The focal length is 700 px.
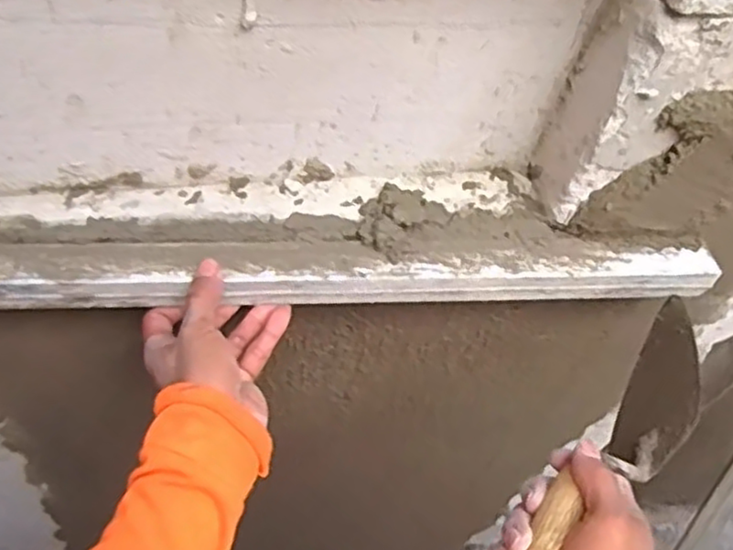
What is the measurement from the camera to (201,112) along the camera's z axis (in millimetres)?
487

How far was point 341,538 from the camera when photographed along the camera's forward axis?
1263mm

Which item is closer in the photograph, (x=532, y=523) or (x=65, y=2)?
(x=65, y=2)

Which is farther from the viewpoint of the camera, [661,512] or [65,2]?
[661,512]

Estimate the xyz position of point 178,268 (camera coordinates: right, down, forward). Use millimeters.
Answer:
(-138, -5, 497)

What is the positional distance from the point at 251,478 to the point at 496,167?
0.324 m

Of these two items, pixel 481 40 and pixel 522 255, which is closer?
pixel 481 40

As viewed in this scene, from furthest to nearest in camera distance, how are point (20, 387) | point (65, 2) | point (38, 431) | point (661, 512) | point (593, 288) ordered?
point (661, 512), point (38, 431), point (20, 387), point (593, 288), point (65, 2)

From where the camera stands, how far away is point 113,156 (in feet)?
1.633

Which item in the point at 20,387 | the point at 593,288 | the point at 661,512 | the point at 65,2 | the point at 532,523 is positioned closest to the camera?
the point at 65,2

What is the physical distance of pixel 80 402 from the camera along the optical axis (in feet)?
2.329

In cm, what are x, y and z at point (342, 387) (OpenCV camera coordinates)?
(-2.9, 12.3, 75.8)

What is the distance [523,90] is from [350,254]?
0.179 m

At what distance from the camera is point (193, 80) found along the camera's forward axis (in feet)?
1.520

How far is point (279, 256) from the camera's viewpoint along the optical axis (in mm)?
516

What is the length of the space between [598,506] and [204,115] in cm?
36.1

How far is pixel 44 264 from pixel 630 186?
1.407 feet

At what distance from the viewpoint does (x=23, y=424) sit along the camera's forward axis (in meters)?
0.736

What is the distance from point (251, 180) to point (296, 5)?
15.6 cm

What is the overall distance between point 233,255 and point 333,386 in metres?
0.291

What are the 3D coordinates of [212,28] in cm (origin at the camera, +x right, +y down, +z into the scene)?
(-9.8, -15.6, 43.4)

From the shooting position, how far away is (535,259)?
1.824 ft

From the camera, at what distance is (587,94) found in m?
0.509
